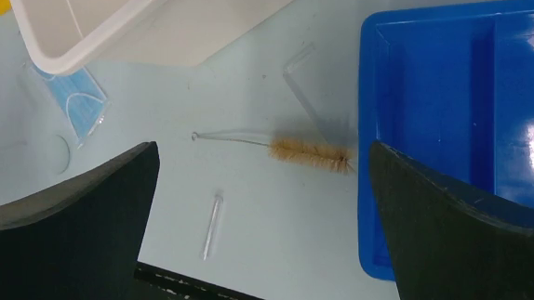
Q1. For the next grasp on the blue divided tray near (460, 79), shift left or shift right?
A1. Right.

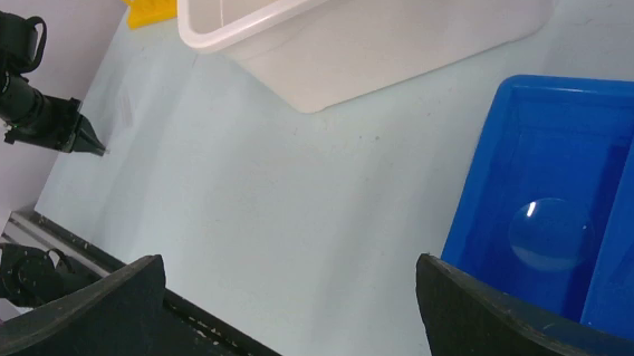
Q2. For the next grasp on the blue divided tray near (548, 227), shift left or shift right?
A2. Right.

